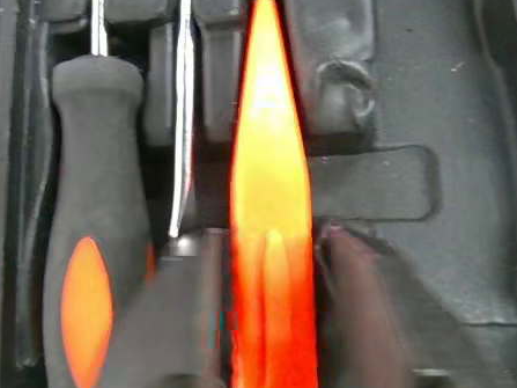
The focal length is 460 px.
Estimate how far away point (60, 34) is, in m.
0.115
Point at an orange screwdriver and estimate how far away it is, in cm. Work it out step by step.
Position in the image: (270, 241)
Edges: (232, 234), (312, 231)
Span in the image = sqrt((312 - 232)^2 + (234 - 231)^2) = 80 px
Actual span ≈ 1.7 cm
Depth = focal length * actual span / span in the image = 460 * 1.7 / 80 = 9.8 cm
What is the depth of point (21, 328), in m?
0.102
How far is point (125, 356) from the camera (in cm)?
6.4
